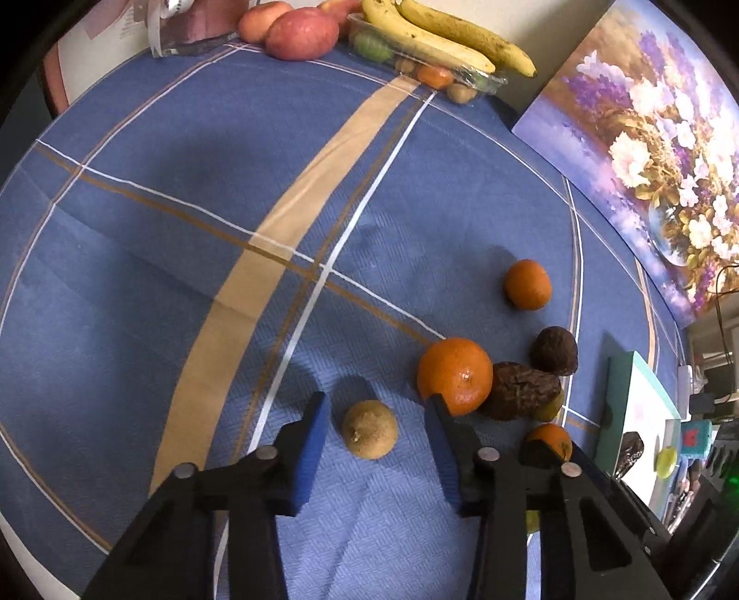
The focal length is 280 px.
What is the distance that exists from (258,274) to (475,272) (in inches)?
5.18

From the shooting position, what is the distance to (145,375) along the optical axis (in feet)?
0.346

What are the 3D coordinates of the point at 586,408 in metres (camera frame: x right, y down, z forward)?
(0.183, 0.072, 0.185)

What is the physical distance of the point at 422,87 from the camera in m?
0.230

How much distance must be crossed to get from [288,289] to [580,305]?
240mm

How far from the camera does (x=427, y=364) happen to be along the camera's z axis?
13.1 cm

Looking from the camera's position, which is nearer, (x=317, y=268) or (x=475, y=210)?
(x=317, y=268)

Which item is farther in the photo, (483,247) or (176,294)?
(483,247)

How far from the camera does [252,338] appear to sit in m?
0.127

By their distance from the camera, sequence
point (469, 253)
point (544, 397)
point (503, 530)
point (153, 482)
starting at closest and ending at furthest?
1. point (503, 530)
2. point (153, 482)
3. point (544, 397)
4. point (469, 253)

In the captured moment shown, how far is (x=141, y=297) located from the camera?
112mm

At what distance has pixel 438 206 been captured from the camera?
180 mm

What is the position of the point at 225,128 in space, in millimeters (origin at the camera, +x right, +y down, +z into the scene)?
(-109, -144, 149)

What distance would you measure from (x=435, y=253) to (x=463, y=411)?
0.315ft

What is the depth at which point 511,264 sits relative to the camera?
18.8 centimetres

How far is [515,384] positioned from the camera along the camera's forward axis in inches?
5.37

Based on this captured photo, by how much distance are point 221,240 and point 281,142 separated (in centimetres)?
8.5

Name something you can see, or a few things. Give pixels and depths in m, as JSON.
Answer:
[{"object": "small tan fruit", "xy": [369, 429], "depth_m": 0.115}]
